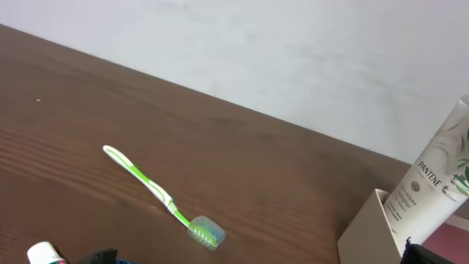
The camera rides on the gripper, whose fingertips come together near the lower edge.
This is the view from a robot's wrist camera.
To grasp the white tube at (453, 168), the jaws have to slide right.
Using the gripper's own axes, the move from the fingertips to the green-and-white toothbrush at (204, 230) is 5 cm left, 12 cm down and 16 cm forward.
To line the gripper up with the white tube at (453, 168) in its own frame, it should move 16 cm right and 4 cm down.
